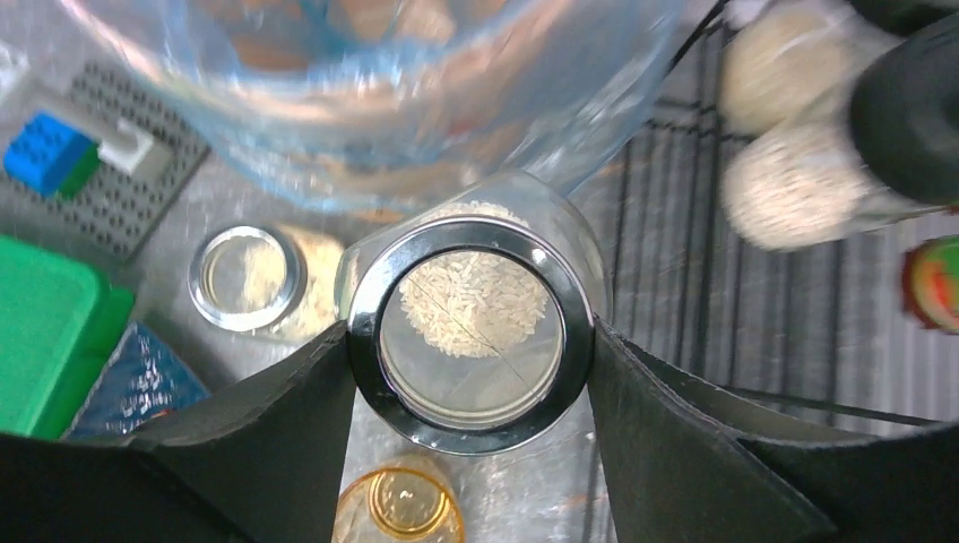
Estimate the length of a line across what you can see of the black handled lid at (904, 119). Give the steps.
Physical span: about 5.3 cm
Opposite edges: (904, 43), (904, 196)
Span in pixels = 196 - 43 = 153 px
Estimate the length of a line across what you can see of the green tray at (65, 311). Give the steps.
Physical span: about 12.3 cm
Opposite edges: (66, 258), (66, 428)
Span in pixels = 428 - 258 = 170 px
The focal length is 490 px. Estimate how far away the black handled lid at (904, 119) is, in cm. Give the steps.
Distance from the camera = focal length * physical span / span in pixels = 490 * 5.3 / 153 = 17.0 cm
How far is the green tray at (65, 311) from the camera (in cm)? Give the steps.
Distance from the camera = focal length * physical span / span in pixels = 490 * 12.3 / 170 = 35.5 cm
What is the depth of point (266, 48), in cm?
17.0
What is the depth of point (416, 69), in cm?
15.6
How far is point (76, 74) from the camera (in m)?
0.417
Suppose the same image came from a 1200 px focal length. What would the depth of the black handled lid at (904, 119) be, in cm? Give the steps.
Distance from the camera = focal length * physical span / span in pixels = 1200 * 5.3 / 153 = 41.6 cm
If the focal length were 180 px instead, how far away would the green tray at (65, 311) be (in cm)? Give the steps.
Distance from the camera = focal length * physical span / span in pixels = 180 * 12.3 / 170 = 13.0 cm
